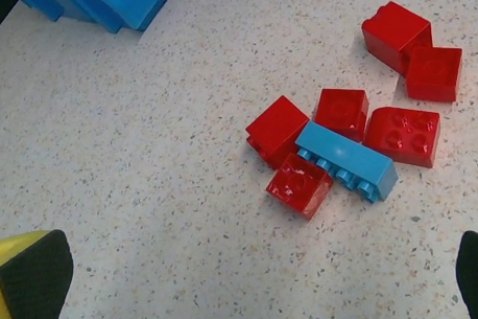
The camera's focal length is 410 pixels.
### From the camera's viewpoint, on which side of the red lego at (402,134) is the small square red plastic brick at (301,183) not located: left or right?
right

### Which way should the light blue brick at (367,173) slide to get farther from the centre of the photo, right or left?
right

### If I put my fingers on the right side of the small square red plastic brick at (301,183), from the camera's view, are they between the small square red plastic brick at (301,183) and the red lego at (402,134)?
yes

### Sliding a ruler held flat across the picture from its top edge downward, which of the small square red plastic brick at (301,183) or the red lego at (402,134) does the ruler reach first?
the red lego

